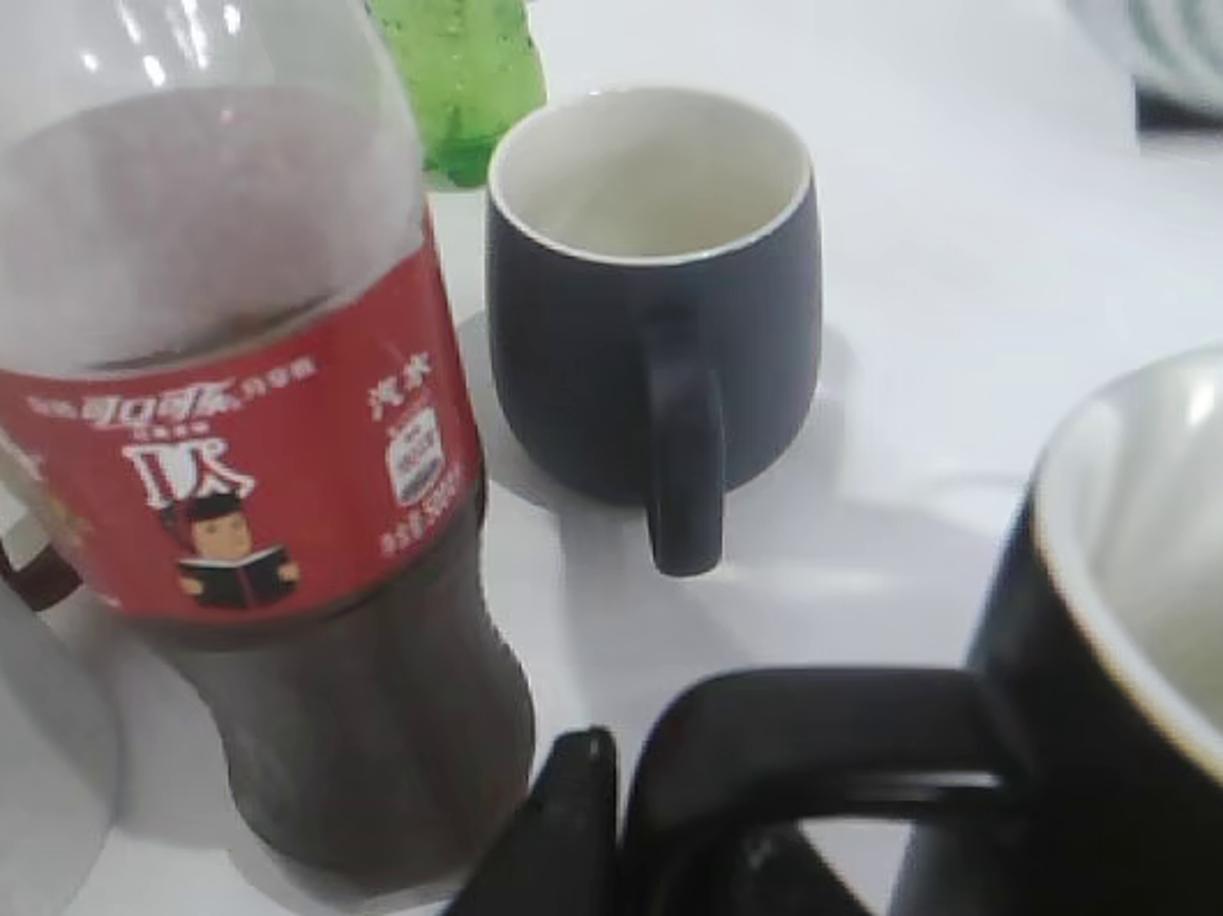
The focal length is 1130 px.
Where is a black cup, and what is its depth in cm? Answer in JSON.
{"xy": [601, 201], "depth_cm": 32.0}
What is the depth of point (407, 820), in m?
0.209
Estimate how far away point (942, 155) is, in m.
0.418
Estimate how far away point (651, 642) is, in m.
0.280
